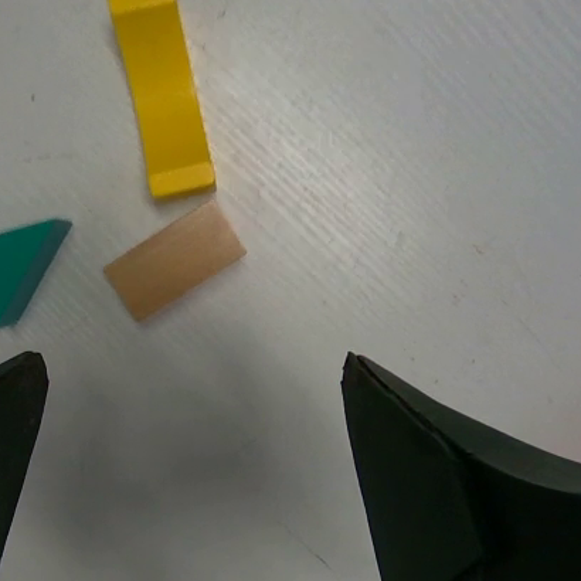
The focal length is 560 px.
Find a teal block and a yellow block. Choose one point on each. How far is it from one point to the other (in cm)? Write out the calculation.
Teal block: at (10, 261), depth ≈ 20.7 cm
Yellow block: at (142, 10), depth ≈ 19.9 cm
Difference across the image ≈ 10.3 cm
Depth difference = 20.7 − 19.9 = 0.8 cm
Distance = √(difference across the image² + depth difference²) = √(10.3² + 0.8²) = 10.3 cm
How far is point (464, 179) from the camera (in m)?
0.23
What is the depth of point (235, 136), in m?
0.23
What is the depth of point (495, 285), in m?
0.23
